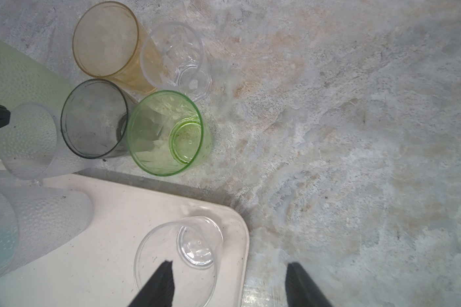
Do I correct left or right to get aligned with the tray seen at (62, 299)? left
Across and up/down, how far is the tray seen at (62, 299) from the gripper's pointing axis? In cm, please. 21.5 cm to the left, 20.5 cm down
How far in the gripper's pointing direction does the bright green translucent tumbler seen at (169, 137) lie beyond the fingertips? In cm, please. 19.2 cm
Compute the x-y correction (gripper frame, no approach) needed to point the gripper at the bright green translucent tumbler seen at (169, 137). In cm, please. 7.4 cm to the left, 2.5 cm down
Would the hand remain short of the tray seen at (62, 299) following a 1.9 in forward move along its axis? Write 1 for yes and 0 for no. 1
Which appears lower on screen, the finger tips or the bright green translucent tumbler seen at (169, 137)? the finger tips
